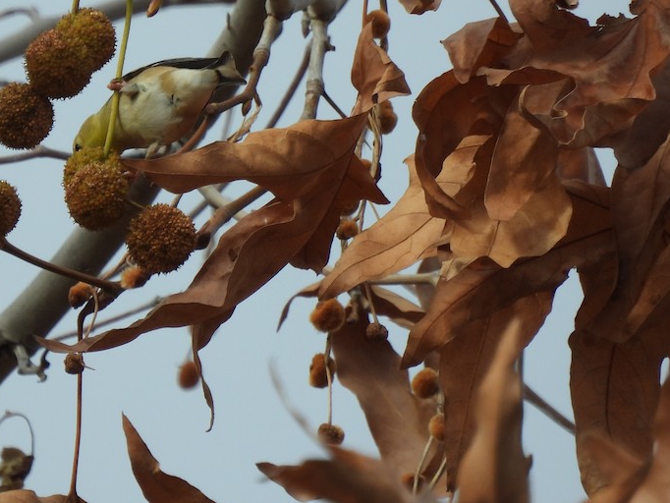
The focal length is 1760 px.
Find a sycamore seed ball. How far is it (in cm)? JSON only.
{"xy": [161, 239], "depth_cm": 68.3}
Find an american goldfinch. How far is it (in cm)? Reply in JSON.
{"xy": [158, 102], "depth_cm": 77.8}
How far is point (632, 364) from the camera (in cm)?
70.9
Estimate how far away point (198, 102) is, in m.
0.782
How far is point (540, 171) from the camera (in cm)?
66.7
